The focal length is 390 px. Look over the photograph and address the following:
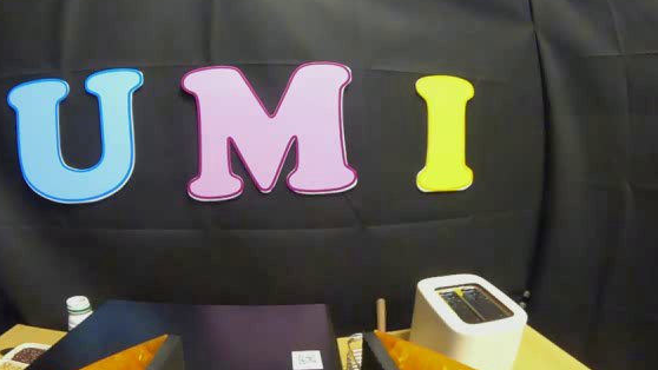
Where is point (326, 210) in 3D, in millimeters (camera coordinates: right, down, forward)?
(-6, 65, 864)

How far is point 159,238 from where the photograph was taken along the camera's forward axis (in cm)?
77.3

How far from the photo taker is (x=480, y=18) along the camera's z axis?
0.96 metres

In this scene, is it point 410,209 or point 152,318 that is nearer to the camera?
point 152,318

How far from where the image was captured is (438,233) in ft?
3.10

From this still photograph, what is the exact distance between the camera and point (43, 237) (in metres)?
0.70

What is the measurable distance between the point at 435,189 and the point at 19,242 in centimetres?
102.2

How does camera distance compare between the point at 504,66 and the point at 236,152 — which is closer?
the point at 236,152

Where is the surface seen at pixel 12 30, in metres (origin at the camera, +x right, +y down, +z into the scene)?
(-0.755, -0.440, 0.629)

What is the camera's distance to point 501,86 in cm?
98.2

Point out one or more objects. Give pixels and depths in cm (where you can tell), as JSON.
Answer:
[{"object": "thin stick", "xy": [380, 315]}, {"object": "white-capped bottle", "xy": [80, 312]}, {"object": "white pop-up toaster", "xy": [471, 321], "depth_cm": 48.4}]

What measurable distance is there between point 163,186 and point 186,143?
0.12 metres

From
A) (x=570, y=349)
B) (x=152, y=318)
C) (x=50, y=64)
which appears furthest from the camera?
(x=570, y=349)

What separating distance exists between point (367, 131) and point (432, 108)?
0.623 ft

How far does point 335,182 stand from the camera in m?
0.86

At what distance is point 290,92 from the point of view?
0.82m

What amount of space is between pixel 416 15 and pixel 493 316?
2.718 ft

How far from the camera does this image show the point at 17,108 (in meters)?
0.66
